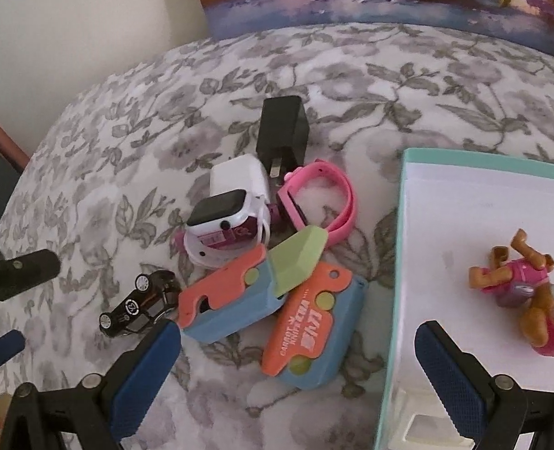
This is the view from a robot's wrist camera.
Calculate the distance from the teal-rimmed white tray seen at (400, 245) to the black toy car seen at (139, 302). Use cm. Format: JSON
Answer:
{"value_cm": 16.8}
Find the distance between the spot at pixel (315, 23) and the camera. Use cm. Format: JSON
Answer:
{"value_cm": 34.3}
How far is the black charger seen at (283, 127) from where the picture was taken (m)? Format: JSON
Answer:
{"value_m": 0.192}
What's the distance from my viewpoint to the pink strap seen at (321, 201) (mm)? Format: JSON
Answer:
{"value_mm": 198}
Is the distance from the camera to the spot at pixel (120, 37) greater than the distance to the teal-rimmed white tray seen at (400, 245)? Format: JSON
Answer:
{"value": true}
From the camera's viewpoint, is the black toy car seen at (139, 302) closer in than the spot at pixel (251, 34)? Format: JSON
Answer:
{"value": true}
